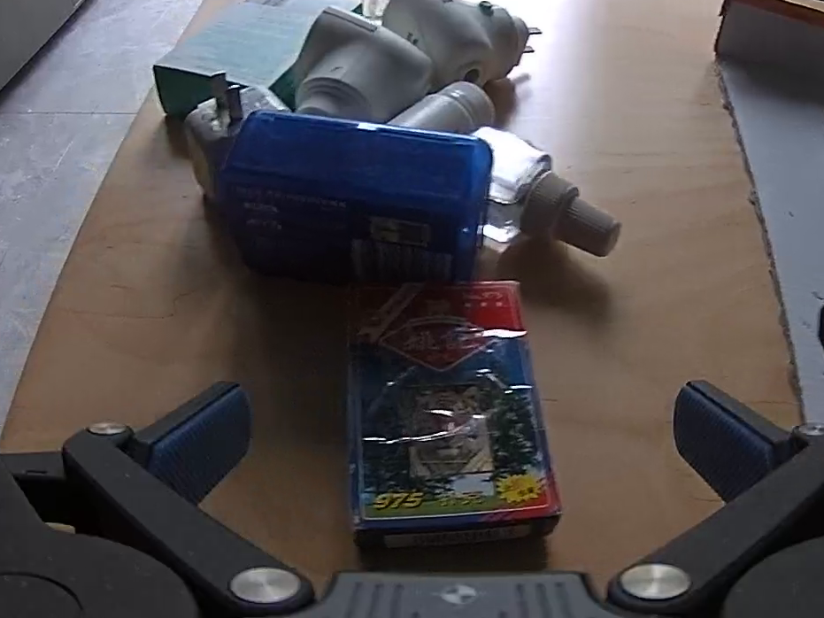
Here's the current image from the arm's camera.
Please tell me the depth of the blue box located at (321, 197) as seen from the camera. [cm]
20.9 cm

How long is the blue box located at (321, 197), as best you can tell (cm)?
8.9 cm

